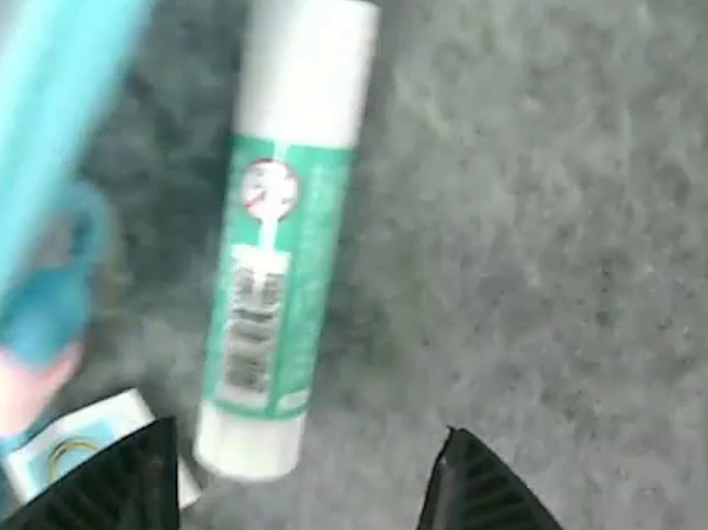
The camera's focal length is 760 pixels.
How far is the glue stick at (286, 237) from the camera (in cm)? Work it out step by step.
Physical size ~ 2.0 cm
Opposite edges: (221, 226), (336, 246)
Size in pixels = sqrt((336 - 221)**2 + (246 - 226)**2) = 117 px
Depth = focal length * physical size / size in pixels = 760 * 2.0 / 117 = 13.0 cm
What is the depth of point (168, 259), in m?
0.15
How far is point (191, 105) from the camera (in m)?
0.14
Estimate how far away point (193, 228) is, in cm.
14.4
